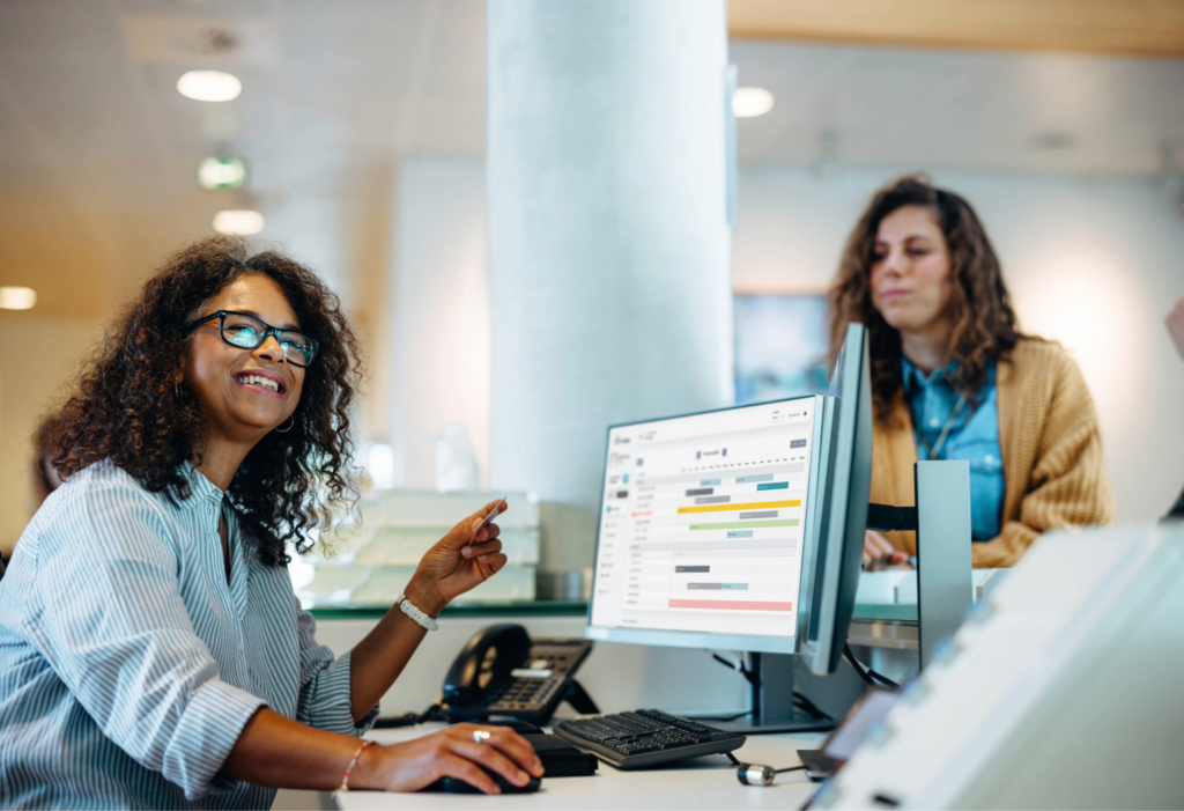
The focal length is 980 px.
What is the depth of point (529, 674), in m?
1.58
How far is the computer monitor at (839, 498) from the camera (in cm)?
104.1
